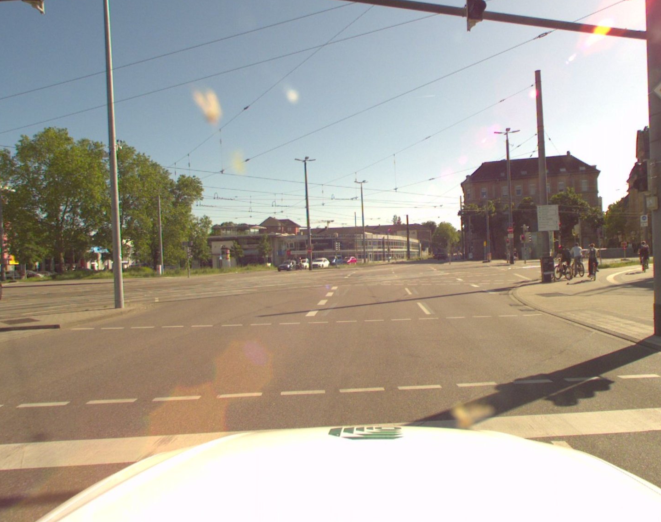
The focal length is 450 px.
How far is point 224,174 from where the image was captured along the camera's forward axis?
20.7 m

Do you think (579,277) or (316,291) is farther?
(579,277)

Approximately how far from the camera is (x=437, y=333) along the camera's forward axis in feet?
29.0

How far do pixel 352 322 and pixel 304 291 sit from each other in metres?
9.67

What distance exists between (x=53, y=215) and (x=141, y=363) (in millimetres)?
60076

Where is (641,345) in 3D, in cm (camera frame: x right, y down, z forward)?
(520, 140, 711)

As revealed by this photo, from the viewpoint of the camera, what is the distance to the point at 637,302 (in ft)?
38.7

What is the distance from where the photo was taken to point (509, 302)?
14.3m

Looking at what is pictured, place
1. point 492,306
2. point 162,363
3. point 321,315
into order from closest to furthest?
point 162,363, point 321,315, point 492,306

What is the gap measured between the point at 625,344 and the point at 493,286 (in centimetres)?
1319

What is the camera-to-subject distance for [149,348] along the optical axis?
8360 mm

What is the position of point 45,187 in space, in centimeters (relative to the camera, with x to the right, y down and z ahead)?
(-3596, -929, 5918)

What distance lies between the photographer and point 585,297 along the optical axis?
1389 cm

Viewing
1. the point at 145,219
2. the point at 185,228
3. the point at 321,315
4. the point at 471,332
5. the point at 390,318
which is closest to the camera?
the point at 471,332

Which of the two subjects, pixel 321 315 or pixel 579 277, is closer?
pixel 321 315

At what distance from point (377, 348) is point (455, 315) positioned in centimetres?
477

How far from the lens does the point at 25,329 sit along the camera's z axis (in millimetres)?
10939

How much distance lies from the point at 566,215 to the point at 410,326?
2923 inches

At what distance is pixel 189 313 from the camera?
44.6 feet

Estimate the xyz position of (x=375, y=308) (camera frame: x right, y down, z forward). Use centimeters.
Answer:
(143, 143, 1348)

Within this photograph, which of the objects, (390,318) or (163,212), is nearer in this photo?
(390,318)

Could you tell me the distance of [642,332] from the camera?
7.96 m

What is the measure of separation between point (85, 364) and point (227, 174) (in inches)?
584
